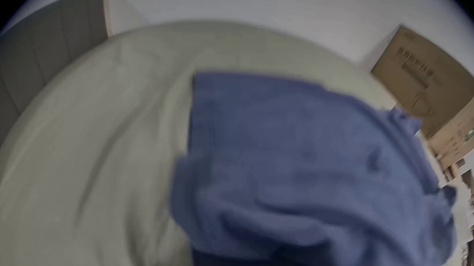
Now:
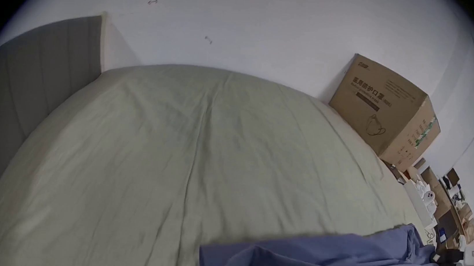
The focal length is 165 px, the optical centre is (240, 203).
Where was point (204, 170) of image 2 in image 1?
[143, 115]
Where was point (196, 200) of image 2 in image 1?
[109, 164]
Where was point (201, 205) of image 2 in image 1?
[111, 171]
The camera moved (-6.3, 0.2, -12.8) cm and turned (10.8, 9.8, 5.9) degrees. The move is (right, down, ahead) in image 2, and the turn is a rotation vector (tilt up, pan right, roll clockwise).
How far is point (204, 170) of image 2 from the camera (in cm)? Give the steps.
In image 1: (143, 115)
Lens distortion: too large to triangulate
Depth ≈ 24.5 cm
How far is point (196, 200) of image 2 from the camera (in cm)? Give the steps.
In image 1: (109, 164)
Lens distortion: too large to triangulate
Depth ≈ 21.2 cm
